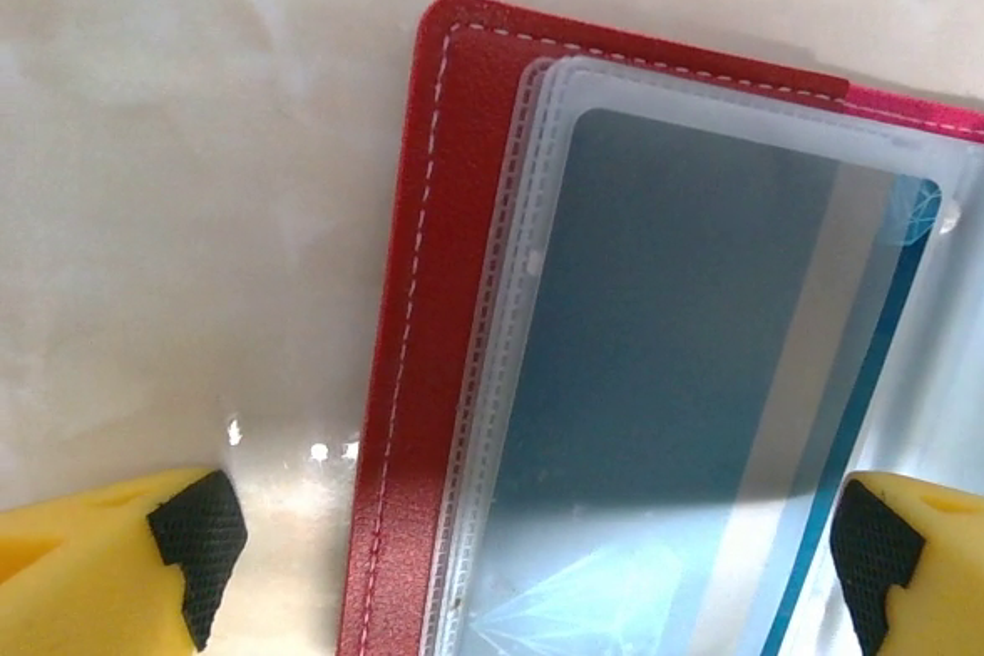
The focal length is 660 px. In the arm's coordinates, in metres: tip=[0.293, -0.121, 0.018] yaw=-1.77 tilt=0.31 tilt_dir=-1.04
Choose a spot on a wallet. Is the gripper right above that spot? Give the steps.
Wallet: at (700, 283)
Where the gripper would land: (523, 482)
Error right in the picture ≈ 0.025 m
Error up in the picture ≈ 0.031 m
Picture right, in the arm's axes = (cos(yaw), sin(yaw)) = (cos(-1.77), sin(-1.77)) = (-0.198, -0.980)
Picture up, in the arm's axes = (-sin(yaw), cos(yaw)) = (0.980, -0.198)
Move = error right × picture right + error up × picture up = 0.025 × (-0.198, -0.980) + 0.031 × (0.980, -0.198) = (0.025, -0.031) m
Goal = tip + move = (0.293, -0.121) + (0.025, -0.031) = (0.318, -0.152) m
Distance to move = √(0.025² + (-0.031)²) = 0.040 m
Lined up (within 0.02 m)? 0.040 ≥ 0.02, so no
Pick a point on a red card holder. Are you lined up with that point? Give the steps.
Red card holder: at (477, 46)
Where the gripper would land: (523, 482)
Error right in the picture ≈ -0.006 m
Error up in the picture ≈ 0.062 m
Picture right, in the arm's axes = (cos(yaw), sin(yaw)) = (cos(-1.77), sin(-1.77)) = (-0.198, -0.980)
Picture up, in the arm's axes = (-sin(yaw), cos(yaw)) = (0.980, -0.198)
Move = error right × picture right + error up × picture up = -0.006 × (-0.198, -0.980) + 0.062 × (0.980, -0.198) = (0.062, -0.006) m
Goal = tip + move = (0.293, -0.121) + (0.062, -0.006) = (0.355, -0.127) m
Distance to move = √(0.062² + (-0.006)²) = 0.062 m
Lined up (within 0.02 m)? 0.062 ≥ 0.02, so no
